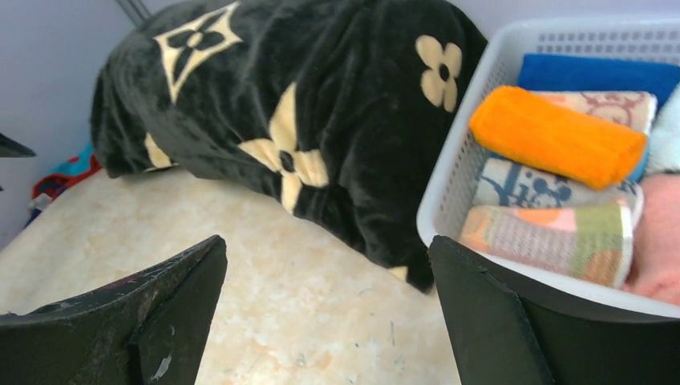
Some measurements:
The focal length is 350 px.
The lateral offset of the orange towel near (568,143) from the gripper fingertips is 20cm to the right.
Along the tool axis, the orange towel sits beyond the tool tip by 15cm.
